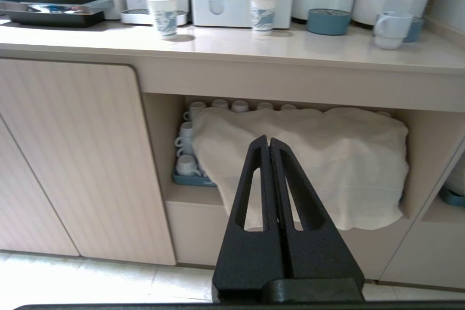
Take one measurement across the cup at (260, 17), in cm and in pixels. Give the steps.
Real size ≈ 6.0 cm
Opposite edges: (251, 17), (274, 17)
Size in pixels = 274 − 251 = 23 px
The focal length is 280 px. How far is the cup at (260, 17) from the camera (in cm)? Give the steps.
Distance = focal length × real size ÷ size in pixels = 280 × 6.0 ÷ 23 = 73.0 cm
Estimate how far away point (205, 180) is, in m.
0.972
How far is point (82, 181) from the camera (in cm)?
87.8
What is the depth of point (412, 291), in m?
1.102
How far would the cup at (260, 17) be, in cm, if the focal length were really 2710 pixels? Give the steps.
Distance = focal length × real size ÷ size in pixels = 2710 × 6.0 ÷ 23 = 707.0 cm
